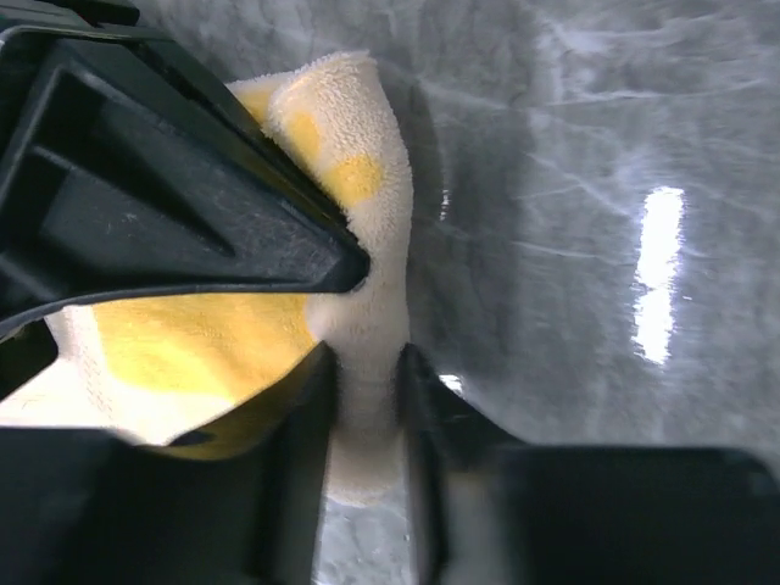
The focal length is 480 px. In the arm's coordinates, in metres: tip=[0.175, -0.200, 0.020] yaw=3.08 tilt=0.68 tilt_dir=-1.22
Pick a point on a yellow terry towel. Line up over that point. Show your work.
Yellow terry towel: at (148, 368)
Spot straight below the gripper: (369, 352)
Offset right in the image ~ -0.083 m
Offset up in the image ~ -0.014 m
Image right, in the arm's axes = (cos(yaw), sin(yaw)) = (cos(3.08), sin(3.08)) = (-0.998, 0.062)
Image up, in the arm's axes = (-sin(yaw), cos(yaw)) = (-0.062, -0.998)
Move = offset right * image right + offset up * image up = -0.083 * (-0.998, 0.062) + (-0.014) * (-0.062, -0.998) = (0.084, 0.009) m
Goal = tip + move = (0.175, -0.200) + (0.084, 0.009) = (0.259, -0.191) m
Length of the move = sqrt(0.084**2 + 0.009**2) = 0.084 m
Lined up to begin with (within 0.02 m)? 0.084 >= 0.02, so no
